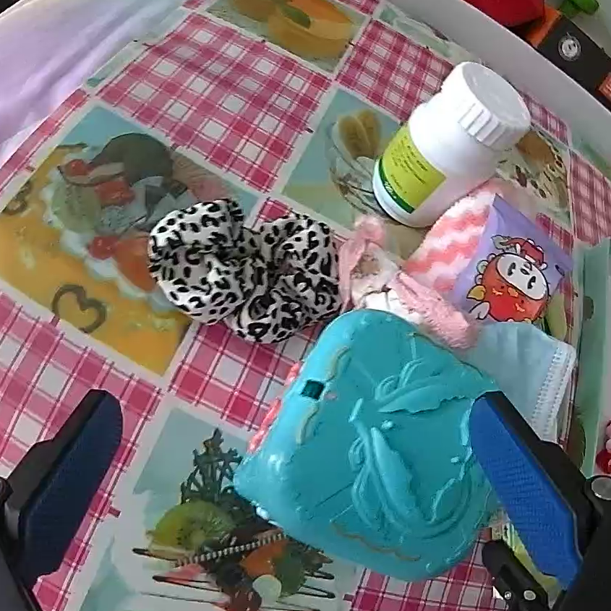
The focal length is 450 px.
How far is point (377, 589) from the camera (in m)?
0.17
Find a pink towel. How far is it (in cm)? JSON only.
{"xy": [446, 245], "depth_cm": 22.8}
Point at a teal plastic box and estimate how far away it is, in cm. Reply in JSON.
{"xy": [368, 442], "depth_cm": 12.1}
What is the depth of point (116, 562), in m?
0.15
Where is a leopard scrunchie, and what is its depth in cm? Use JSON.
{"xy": [243, 267], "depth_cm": 19.5}
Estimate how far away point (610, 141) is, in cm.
44.5
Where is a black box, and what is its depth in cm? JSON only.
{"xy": [586, 56], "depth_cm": 39.3}
